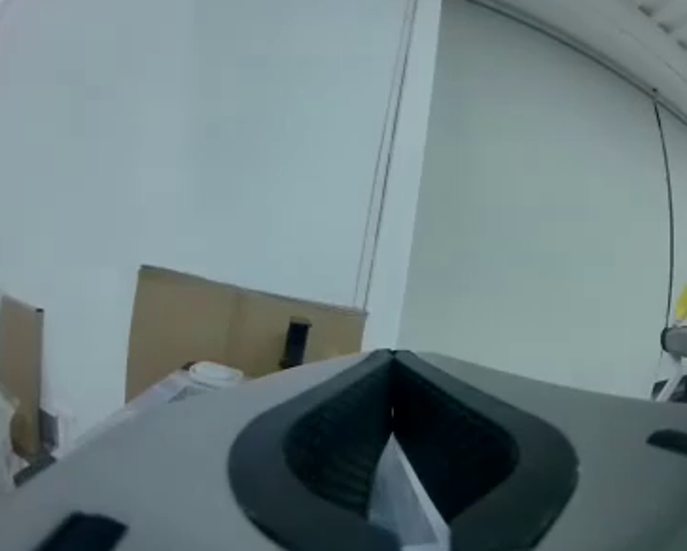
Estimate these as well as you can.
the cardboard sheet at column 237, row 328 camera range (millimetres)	727
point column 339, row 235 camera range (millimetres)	778
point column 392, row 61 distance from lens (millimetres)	775
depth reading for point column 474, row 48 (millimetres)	971
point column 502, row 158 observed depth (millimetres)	996
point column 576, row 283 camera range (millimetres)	1039
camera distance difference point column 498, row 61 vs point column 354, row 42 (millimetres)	219
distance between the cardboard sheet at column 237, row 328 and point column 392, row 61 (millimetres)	950
